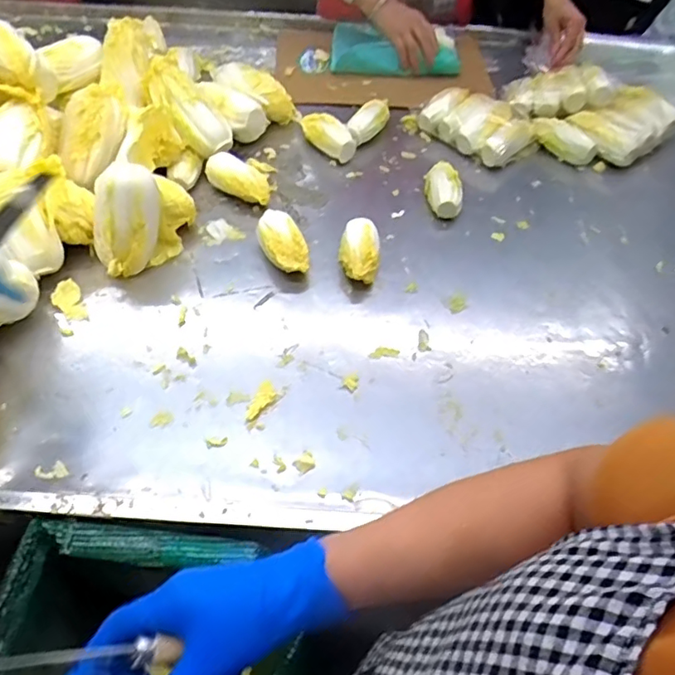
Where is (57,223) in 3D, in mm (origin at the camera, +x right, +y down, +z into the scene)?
(-377, -154, 764)

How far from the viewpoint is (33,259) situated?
2.359 feet

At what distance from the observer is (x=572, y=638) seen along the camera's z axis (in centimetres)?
21.7

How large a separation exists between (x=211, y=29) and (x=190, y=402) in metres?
0.963

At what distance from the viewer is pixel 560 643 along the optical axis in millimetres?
219

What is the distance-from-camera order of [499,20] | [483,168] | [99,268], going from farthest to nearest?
[499,20] > [483,168] > [99,268]

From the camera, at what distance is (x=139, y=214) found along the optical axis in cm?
71.5

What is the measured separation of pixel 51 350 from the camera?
0.695 metres

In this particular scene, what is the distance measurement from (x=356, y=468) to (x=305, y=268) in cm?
28.6

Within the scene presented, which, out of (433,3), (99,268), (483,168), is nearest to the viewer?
(99,268)

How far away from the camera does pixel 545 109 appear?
1.013 m

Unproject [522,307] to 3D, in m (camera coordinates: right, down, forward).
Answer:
(0.252, -0.041, 0.770)

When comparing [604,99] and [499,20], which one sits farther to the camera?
[499,20]

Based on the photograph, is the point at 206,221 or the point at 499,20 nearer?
the point at 206,221

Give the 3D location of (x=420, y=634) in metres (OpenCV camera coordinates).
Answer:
(0.049, 0.176, 0.335)

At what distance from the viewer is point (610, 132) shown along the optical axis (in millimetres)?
912

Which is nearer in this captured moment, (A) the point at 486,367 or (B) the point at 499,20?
(A) the point at 486,367

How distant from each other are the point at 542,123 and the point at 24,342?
863mm

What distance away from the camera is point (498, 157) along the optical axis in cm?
91.7

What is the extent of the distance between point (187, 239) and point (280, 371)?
0.902 feet

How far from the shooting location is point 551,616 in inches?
9.10

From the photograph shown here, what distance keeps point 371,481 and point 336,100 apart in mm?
730

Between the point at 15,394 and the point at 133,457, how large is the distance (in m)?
0.172
